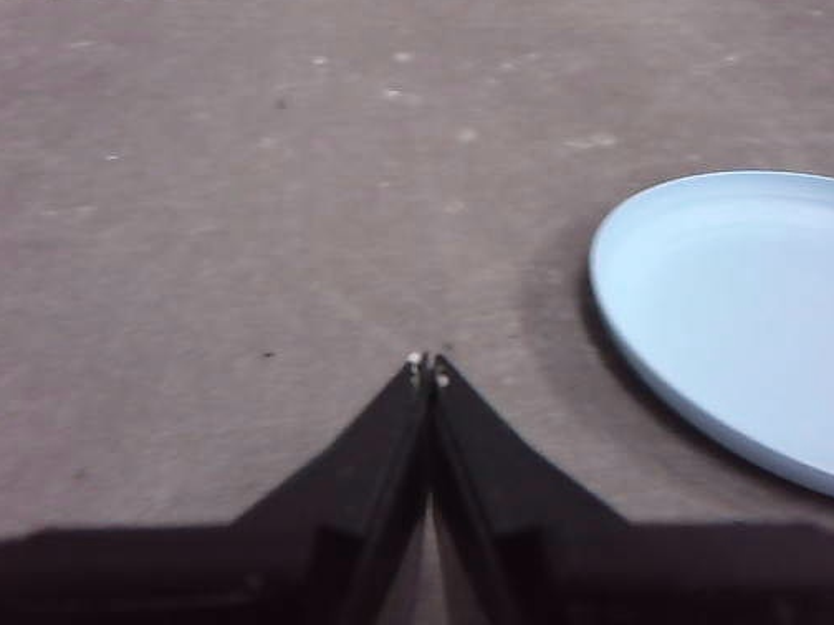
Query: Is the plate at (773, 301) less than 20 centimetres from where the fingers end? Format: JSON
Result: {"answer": false}
